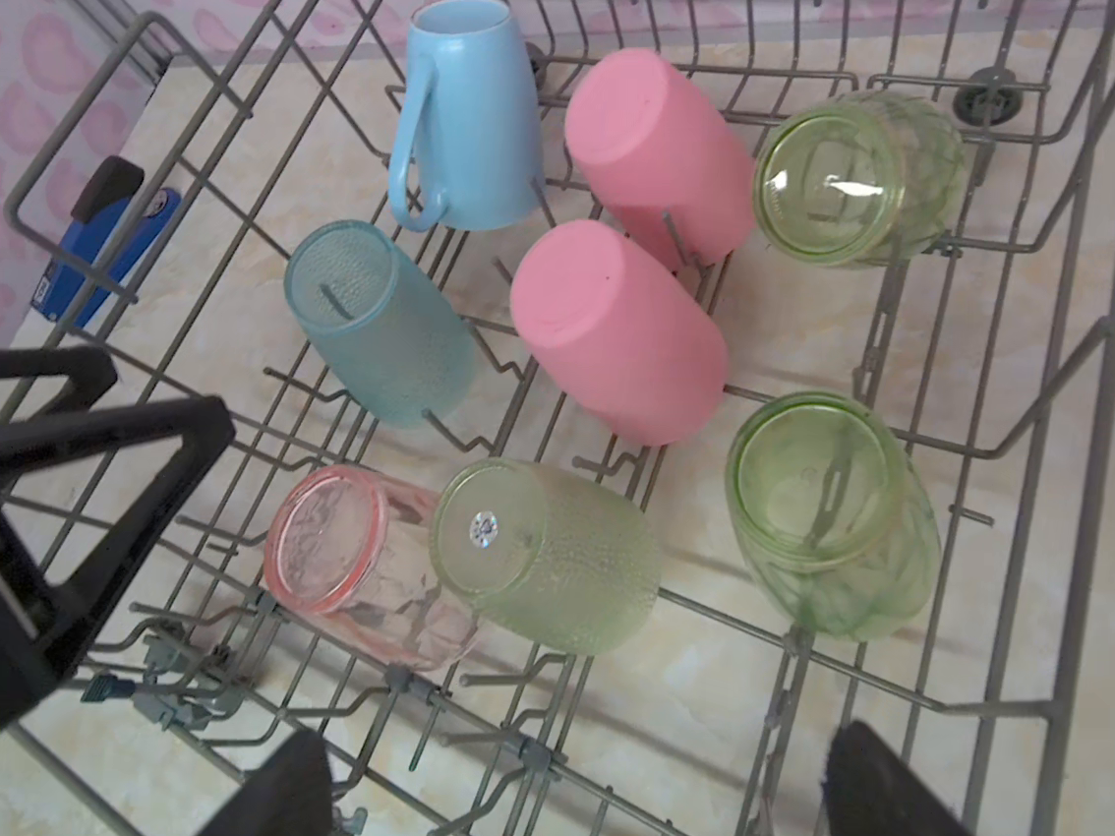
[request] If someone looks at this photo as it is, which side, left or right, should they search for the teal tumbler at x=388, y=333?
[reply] Left
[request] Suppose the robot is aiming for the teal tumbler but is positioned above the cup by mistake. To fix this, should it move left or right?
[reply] Left
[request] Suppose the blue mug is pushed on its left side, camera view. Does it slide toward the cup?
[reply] Yes
